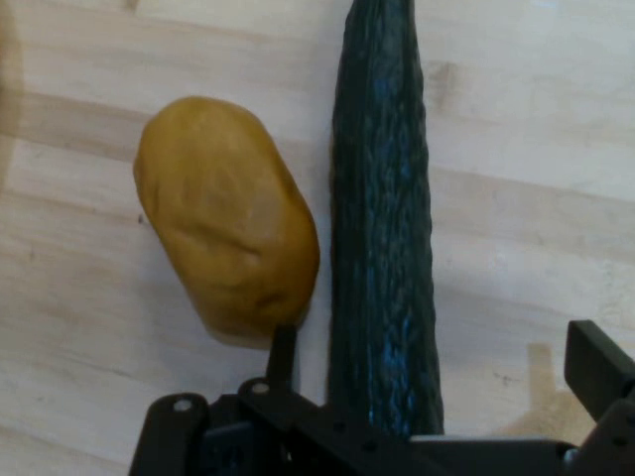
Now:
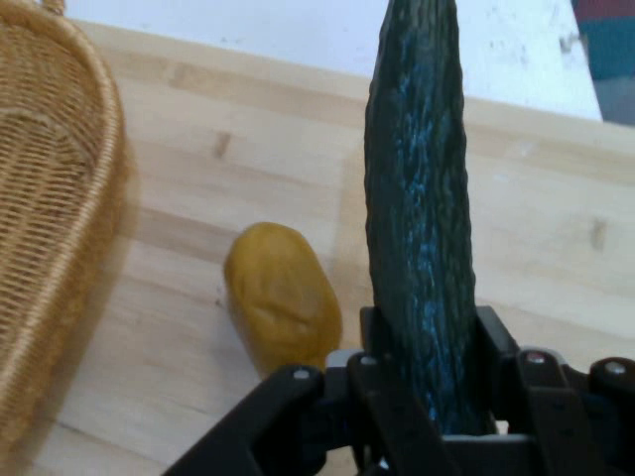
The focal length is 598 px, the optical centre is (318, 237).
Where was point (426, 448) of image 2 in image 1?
on the gripper
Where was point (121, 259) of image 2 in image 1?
[3, 166]
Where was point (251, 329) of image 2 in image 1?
[177, 263]
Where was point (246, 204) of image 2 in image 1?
[174, 77]
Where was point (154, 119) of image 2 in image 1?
out of view
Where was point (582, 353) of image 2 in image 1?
out of view
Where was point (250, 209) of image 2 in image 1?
[180, 84]
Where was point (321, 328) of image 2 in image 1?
[283, 257]
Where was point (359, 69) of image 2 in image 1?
out of view
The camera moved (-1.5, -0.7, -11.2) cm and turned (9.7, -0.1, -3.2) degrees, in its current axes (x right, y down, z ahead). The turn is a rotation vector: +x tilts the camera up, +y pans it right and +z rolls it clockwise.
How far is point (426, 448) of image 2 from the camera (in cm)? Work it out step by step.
Same point in image 1: it moves with the camera, so can't triangulate
Depth by eye ≈ 9.9 cm
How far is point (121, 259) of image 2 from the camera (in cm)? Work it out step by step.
Same point in image 1: (3, 166)
Lens distortion: small
With the camera's turn undone = (3, 166) rotated by (-9.7, 0.1, 3.2) degrees = (8, 250)
Disparity in x = 8 - 121 = -113 px
Pixels from centre = 8 - 318 = -310 px
Depth = (focal length · move right - pixels from centre · move ahead) / disparity = (598 · (-1.5) - (-310) · (-11.2)) / (-113) = (-897 - 3472) / (-113) = -4369 / (-113) = 38.7 cm
